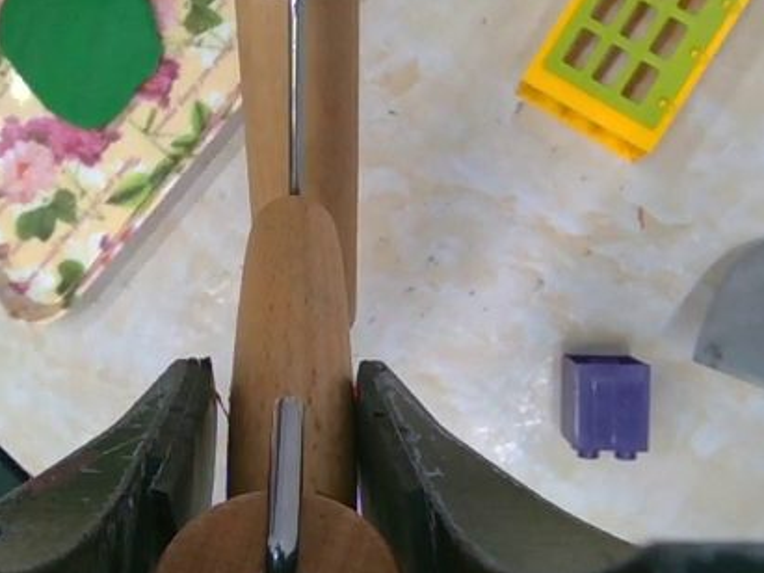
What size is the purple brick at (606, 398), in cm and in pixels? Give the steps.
Real size ≈ 4.0 cm
Edges: (605, 448), (607, 355)
Apparent size = √((607 - 605)² + (448 - 355)²) = 93 px
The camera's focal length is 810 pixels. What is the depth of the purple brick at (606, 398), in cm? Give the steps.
Distance from the camera = focal length · real size / apparent size = 810 · 4.0 / 93 = 34.8 cm
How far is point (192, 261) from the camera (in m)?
0.403
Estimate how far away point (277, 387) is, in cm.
12.9
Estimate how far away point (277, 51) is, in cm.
19.1
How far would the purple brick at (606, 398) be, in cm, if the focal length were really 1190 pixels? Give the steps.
Distance from the camera = focal length · real size / apparent size = 1190 · 4.0 / 93 = 51.2 cm
